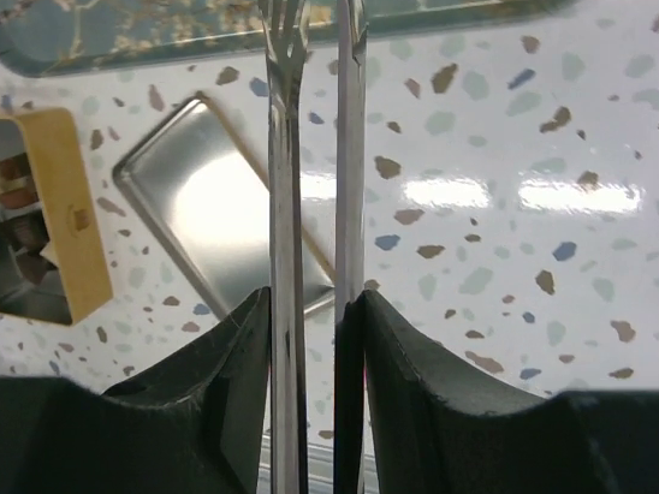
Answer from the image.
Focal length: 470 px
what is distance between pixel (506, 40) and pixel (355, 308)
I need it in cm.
22.7
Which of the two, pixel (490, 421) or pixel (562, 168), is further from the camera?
pixel (562, 168)
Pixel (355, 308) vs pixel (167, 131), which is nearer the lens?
pixel (355, 308)
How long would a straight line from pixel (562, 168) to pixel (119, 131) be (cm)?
33.5
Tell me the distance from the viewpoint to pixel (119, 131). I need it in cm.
38.5
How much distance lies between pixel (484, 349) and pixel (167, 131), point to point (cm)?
30.0
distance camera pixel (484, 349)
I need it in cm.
36.7
